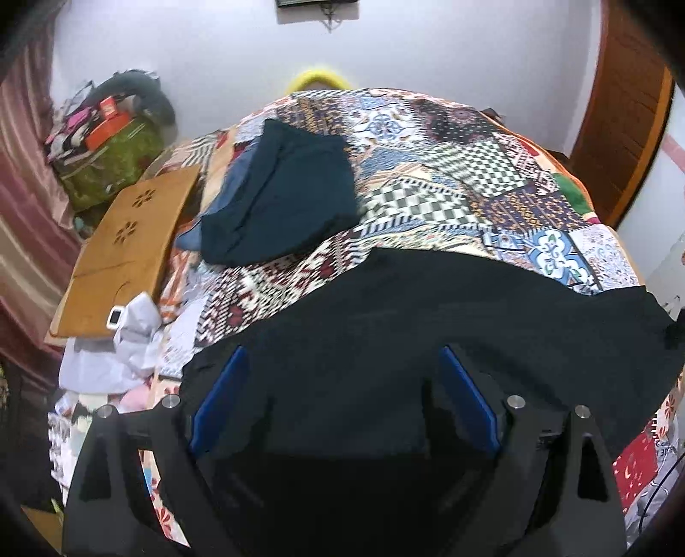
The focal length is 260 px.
Can you see a patchwork bedspread? Return a boolean.
True
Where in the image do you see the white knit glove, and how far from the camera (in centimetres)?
I can't find the white knit glove in this picture.
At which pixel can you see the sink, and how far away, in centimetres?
I can't answer that: there isn't a sink in the photo.
Calculate the distance from the surface at (463,158) to the surface at (212,104).
140.4 centimeters
Straight-line distance, the surface at (381,242) to the surface at (469,82)?
168.7 centimeters
